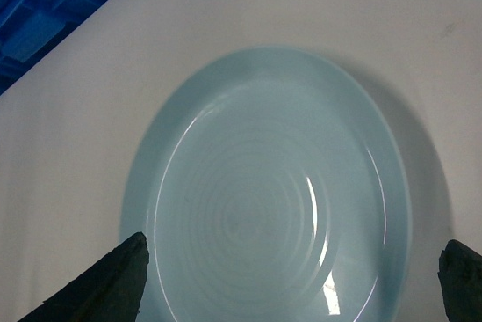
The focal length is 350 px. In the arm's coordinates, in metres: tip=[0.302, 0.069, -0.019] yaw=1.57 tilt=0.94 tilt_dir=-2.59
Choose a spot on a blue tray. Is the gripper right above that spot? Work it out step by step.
Blue tray: at (32, 5)
Where the gripper would land: (370, 251)
Gap right in the image ≈ -0.324 m
Gap up in the image ≈ 0.241 m
Image right, in the arm's axes = (cos(yaw), sin(yaw)) = (cos(1.57), sin(1.57)) = (0.001, 1.000)
Image up, in the arm's axes = (-sin(yaw), cos(yaw)) = (-1.000, 0.001)
Move = gap right · image right + gap up · image up = -0.324 · (0.001, 1.000) + 0.241 · (-1.000, 0.001) = (-0.241, -0.324) m
Target = tip + move = (0.302, 0.069) + (-0.241, -0.324) = (0.061, -0.255) m
Length of the move = √((-0.241)² + (-0.324)²) = 0.404 m
Lined up (within 0.02 m)? 0.404 ≥ 0.02, so no
